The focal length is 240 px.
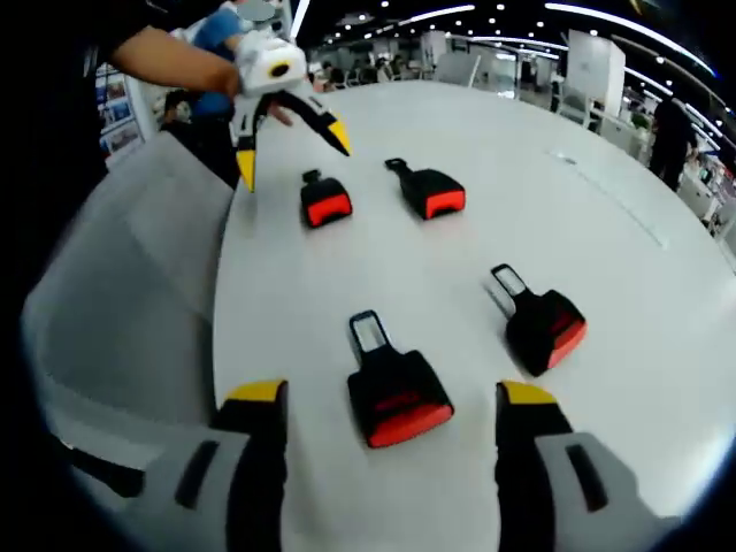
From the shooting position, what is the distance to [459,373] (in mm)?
140

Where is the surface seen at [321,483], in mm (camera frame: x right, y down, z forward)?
(-35, 121, 103)

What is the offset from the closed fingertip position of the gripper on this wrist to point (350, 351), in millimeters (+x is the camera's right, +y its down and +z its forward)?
(-25, -13, 34)

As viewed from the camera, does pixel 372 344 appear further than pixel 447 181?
No

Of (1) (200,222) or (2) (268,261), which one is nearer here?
(2) (268,261)

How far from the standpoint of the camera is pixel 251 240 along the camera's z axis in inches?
10.05

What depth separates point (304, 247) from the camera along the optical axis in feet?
0.762

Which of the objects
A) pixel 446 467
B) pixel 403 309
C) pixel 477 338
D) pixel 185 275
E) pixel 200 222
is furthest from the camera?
pixel 200 222

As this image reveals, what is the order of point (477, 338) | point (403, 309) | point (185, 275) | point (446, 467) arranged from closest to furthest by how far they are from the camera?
point (446, 467), point (477, 338), point (403, 309), point (185, 275)

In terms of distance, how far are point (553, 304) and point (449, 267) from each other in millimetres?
90

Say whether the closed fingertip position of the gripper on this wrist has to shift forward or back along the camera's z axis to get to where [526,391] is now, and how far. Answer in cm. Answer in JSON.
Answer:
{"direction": "back", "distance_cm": 4.4}

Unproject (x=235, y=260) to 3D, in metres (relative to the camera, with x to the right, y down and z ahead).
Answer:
(-0.163, -0.022, 0.237)

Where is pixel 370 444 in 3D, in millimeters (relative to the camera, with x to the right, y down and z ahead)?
(-5, 83, 103)

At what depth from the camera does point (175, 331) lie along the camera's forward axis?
16.0cm

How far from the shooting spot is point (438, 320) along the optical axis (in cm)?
16.6

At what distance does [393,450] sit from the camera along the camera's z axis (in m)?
0.115

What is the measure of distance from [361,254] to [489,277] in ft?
0.366

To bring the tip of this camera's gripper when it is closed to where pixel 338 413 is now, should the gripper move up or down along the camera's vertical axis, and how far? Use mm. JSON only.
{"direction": "down", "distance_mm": 21}

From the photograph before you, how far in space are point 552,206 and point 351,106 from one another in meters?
0.809

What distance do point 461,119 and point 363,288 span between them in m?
0.565

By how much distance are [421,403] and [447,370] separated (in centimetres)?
4.1

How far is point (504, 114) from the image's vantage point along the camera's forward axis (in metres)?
0.557

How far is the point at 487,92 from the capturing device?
3.047ft

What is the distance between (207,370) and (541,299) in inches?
11.08

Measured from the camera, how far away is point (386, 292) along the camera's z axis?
18.6cm

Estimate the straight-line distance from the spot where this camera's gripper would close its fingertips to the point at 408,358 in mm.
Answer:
22
